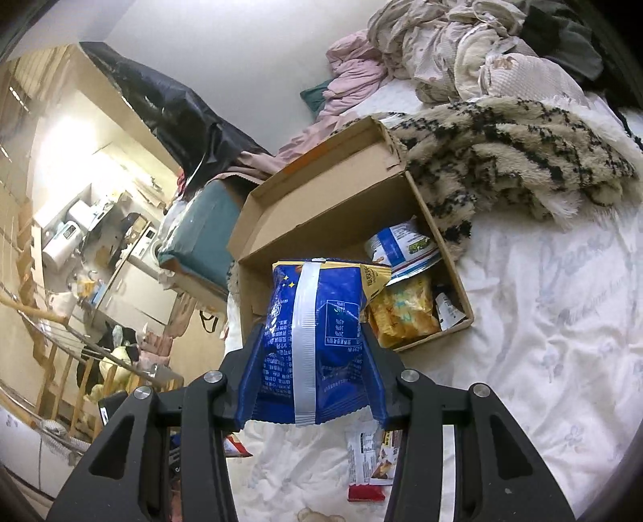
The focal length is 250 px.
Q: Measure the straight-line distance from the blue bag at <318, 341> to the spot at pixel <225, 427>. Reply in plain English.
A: The distance is about 5.3cm.
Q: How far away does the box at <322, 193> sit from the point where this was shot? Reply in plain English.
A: Looks like 35.5cm.
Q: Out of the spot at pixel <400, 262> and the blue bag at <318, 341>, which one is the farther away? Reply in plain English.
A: The spot at pixel <400, 262> is the more distant one.
